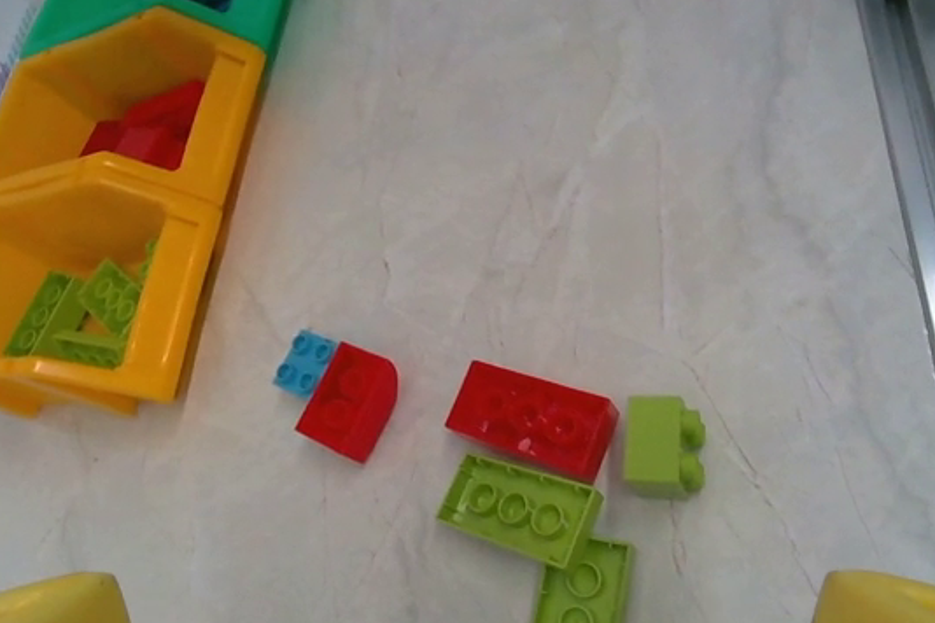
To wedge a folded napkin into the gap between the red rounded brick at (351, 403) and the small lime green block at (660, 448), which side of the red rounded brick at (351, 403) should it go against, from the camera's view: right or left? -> Right
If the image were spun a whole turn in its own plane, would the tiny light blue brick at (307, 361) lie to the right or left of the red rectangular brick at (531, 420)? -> Left
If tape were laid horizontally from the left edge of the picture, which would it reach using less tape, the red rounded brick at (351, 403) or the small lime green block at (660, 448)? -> The red rounded brick
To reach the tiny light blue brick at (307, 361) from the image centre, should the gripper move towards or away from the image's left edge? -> Towards
